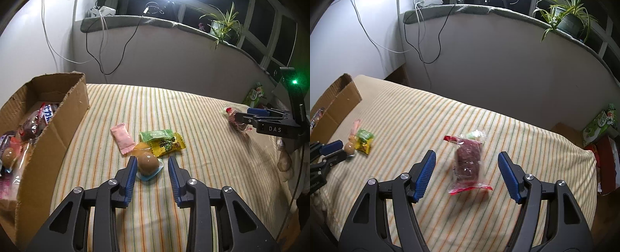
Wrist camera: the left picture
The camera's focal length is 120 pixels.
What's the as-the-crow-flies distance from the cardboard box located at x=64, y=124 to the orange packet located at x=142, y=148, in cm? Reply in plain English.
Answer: approx 10.5 cm
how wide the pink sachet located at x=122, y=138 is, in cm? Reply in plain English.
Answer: Around 2.2 cm, I'd say.
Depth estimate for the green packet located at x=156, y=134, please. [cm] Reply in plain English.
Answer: About 16.9 cm from the camera.
